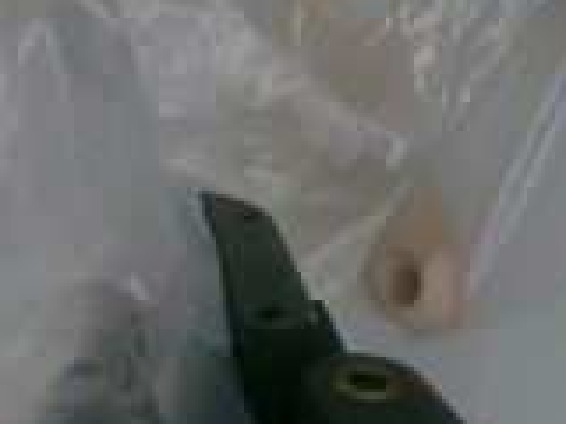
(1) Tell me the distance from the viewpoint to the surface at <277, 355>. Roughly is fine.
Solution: Maybe 87 mm.
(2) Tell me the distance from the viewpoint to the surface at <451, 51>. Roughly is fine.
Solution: Maybe 235 mm.
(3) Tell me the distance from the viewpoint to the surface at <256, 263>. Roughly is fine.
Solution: Maybe 111 mm.
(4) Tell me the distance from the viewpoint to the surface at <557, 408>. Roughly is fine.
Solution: Maybe 323 mm.
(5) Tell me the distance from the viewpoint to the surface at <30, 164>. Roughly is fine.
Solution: Maybe 167 mm.
